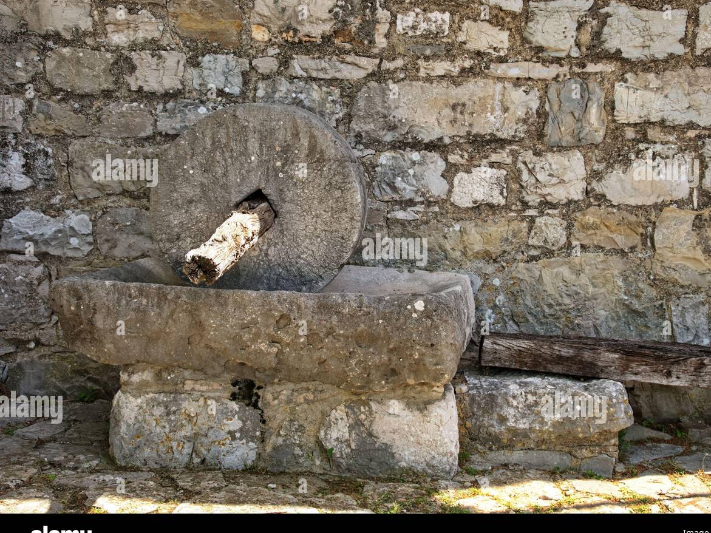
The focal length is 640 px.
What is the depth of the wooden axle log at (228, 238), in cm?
224.8
